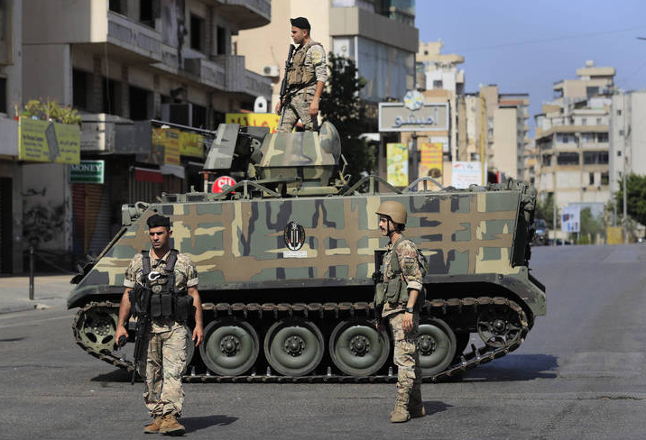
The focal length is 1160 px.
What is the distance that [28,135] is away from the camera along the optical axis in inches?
1251

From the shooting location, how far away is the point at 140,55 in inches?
1475

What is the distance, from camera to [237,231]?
1329cm

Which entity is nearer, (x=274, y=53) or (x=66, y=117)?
(x=66, y=117)

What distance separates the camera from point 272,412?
10.7m

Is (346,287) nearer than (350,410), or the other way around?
(350,410)

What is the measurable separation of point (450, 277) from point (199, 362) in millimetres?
3164

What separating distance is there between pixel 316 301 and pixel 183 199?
1960 mm

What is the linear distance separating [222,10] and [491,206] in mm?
35758

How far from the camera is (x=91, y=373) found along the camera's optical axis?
1380cm

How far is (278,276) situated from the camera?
518 inches

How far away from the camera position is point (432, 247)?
12993mm

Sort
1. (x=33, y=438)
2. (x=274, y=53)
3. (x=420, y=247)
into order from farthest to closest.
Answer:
(x=274, y=53), (x=420, y=247), (x=33, y=438)

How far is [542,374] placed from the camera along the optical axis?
526 inches

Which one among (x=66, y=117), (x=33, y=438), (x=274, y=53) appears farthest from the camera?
(x=274, y=53)

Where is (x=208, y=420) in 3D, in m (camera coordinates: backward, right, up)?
(-10.25, -1.01, -1.78)

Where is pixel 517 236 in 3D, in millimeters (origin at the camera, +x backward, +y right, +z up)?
(-13115, 2208, -190)

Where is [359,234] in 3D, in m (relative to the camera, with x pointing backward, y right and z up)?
(-13.08, 0.41, -0.17)

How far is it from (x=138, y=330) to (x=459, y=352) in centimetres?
487

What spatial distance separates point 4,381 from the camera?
12947mm

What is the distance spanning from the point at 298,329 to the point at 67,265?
23917mm

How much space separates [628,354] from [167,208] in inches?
252

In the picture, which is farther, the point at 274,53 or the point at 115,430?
the point at 274,53
